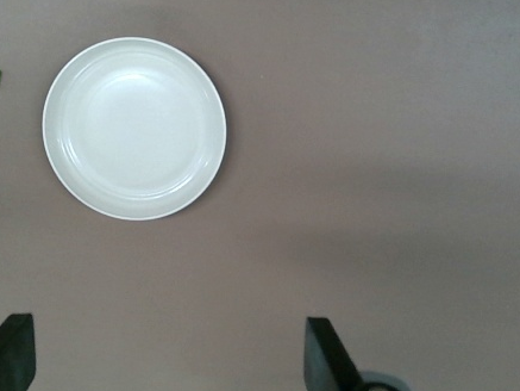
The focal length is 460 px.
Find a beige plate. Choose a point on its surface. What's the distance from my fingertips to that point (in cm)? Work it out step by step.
Where the fingertips would meet: at (173, 327), depth ≈ 16.4 cm
Beige plate: at (136, 129), depth ≈ 51.5 cm
Ahead = object depth - fingertip depth = 51.5 - 16.4 = 35.1 cm
Right of the fingertips ≈ -6.5 cm
Down from the fingertips ≈ -9.3 cm
Total distance = √(ahead² + right² + down²) = √(35.1² + (-6.5)² + (-9.3)²) = 36.9 cm
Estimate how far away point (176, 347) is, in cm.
57.6
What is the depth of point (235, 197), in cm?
53.2
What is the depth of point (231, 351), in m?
0.574
